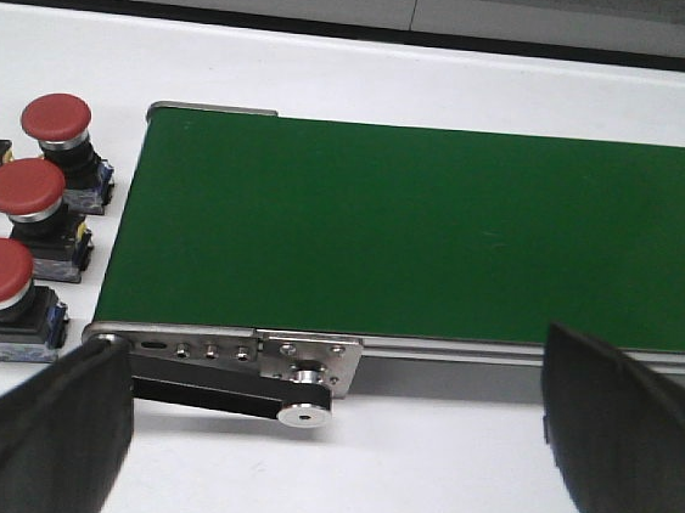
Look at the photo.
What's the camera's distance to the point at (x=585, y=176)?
The estimated depth of the point at (x=585, y=176) from the camera is 14.6 inches.
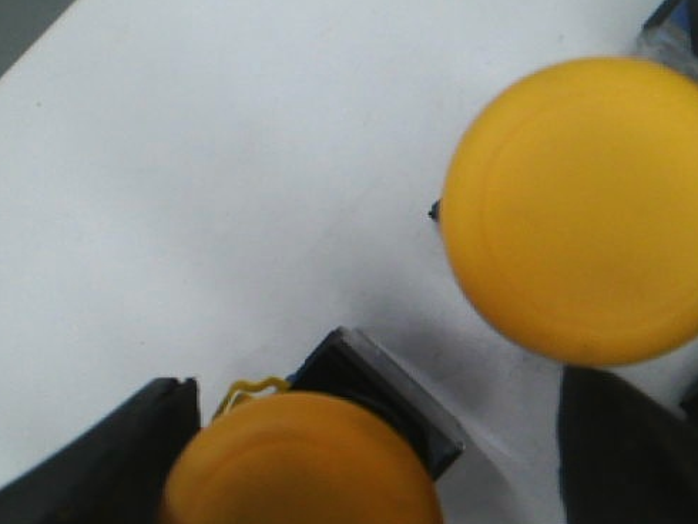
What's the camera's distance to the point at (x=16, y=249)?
The estimated depth of the point at (x=16, y=249) from the camera is 7.0 inches.
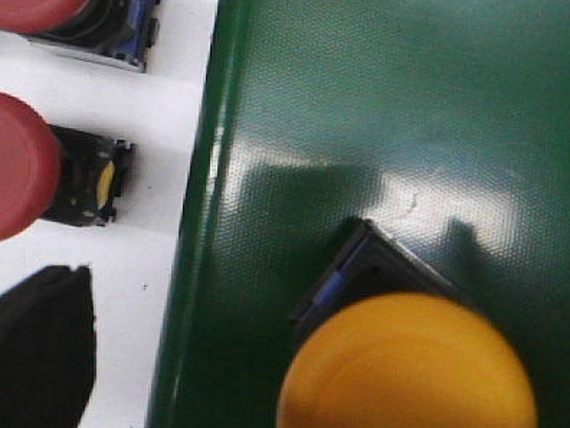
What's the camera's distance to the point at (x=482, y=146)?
The estimated depth of the point at (x=482, y=146) from the camera is 7.0 inches.
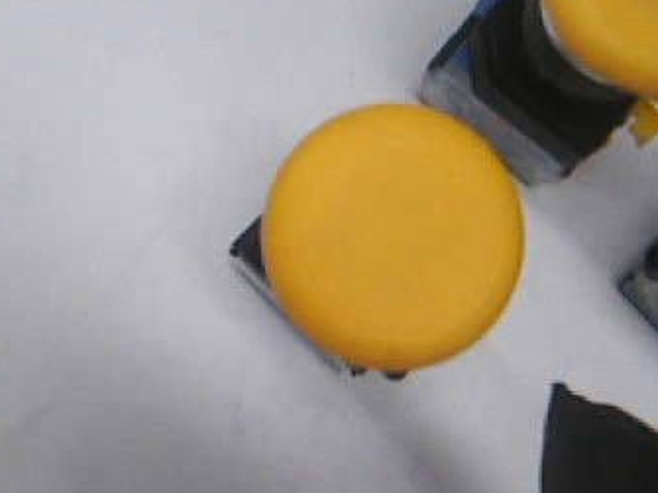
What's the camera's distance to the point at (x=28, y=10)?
The estimated depth of the point at (x=28, y=10) from the camera is 8.4 inches.
